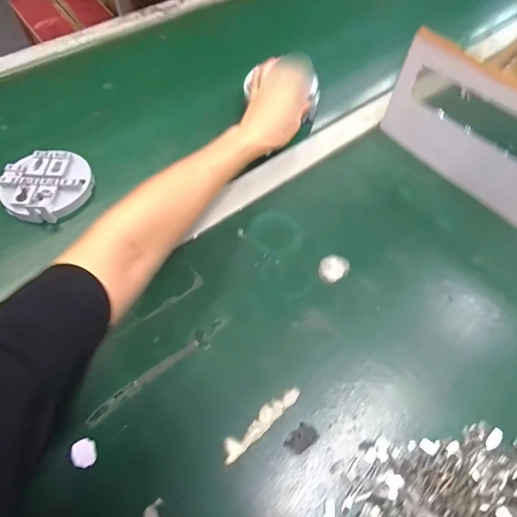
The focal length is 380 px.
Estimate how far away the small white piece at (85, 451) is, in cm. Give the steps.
Edges: (83, 438), (83, 469)
Real span ≈ 2.5 cm
Apparent span = 469 - 438 = 31 px
Distance from the camera = focal length × real span / apparent span = 380 × 2.5 / 31 = 30.6 cm
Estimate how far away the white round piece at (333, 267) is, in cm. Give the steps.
Edges: (318, 268), (349, 268)
Real span ≈ 3.4 cm
Apparent span = 349 - 318 = 31 px
Distance from the camera = focal length × real span / apparent span = 380 × 3.4 / 31 = 41.7 cm
